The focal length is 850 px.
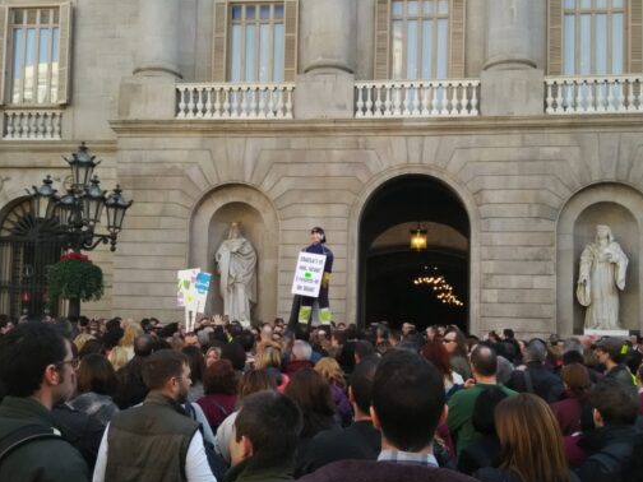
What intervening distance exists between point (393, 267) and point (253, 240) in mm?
10913

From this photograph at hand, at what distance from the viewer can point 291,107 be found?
23.0 meters

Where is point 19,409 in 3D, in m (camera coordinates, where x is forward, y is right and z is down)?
(3.79, -1.35, 0.76)

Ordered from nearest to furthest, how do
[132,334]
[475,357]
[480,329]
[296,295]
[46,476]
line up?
[46,476], [475,357], [132,334], [296,295], [480,329]

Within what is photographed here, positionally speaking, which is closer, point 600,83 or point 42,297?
point 600,83

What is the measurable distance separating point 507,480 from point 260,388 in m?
2.38

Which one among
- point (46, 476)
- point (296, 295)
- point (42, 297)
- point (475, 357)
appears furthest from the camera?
point (42, 297)

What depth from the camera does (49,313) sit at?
20.3 meters

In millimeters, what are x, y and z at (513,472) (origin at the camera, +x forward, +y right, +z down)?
(3813, 868, 1047)

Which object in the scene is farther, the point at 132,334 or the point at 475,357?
the point at 132,334

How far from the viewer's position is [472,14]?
23749 millimetres

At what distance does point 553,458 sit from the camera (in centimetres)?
382

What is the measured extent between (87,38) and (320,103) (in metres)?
8.34

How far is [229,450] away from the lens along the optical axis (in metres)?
5.64

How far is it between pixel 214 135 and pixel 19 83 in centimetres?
757

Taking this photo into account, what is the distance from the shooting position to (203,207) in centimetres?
2320

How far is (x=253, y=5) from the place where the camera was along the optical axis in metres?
25.0

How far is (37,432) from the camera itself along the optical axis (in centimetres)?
362

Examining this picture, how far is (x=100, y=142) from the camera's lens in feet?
83.5

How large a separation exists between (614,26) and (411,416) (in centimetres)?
2279

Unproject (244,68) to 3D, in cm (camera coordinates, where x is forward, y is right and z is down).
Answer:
(2493, -223, -499)

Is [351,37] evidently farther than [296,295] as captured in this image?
Yes

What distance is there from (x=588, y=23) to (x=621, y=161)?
4616mm
